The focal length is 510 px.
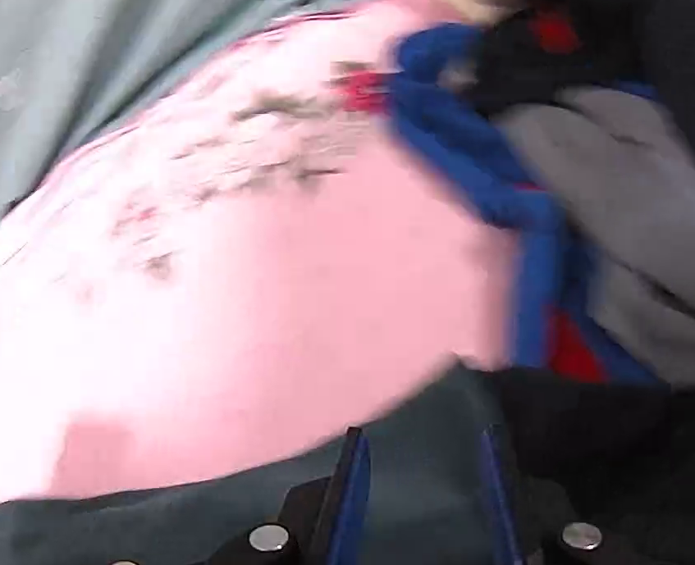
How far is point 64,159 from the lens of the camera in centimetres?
60.2

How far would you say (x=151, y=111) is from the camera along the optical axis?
0.59 metres

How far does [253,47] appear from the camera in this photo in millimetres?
572

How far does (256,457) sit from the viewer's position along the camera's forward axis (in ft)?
0.94

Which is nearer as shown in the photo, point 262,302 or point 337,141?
point 262,302

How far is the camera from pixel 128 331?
411 mm

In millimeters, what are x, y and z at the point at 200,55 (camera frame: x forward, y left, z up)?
(581, 196, 289)

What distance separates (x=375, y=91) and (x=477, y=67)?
0.15m

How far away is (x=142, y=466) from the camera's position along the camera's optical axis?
322 mm

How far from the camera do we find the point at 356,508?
9.3cm

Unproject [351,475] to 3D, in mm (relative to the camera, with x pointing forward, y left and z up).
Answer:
(98, 0, -39)

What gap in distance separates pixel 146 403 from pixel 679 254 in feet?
1.18

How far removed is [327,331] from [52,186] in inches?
20.21

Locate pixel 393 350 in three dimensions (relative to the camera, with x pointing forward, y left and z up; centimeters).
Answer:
(29.1, -2.7, -4.0)

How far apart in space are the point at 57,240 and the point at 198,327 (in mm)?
333

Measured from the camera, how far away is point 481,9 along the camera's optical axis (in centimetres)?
39.3

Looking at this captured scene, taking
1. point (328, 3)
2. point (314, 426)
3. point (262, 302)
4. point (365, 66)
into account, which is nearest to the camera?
point (314, 426)

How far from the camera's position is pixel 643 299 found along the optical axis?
19.8 centimetres

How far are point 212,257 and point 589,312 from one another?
0.30 meters

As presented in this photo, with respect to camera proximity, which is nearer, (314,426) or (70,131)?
(314,426)

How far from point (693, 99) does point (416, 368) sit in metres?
0.21

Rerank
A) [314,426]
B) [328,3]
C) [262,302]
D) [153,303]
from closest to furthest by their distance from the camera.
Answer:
[314,426] → [262,302] → [153,303] → [328,3]

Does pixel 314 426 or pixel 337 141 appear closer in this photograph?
pixel 314 426
